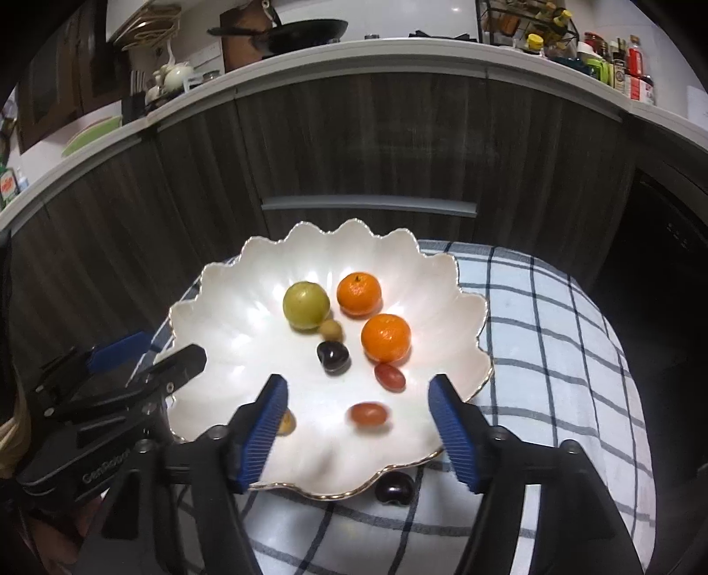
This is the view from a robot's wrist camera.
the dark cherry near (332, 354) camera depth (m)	0.232
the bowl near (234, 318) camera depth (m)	0.278
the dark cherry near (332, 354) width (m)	0.025
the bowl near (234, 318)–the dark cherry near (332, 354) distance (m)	0.125
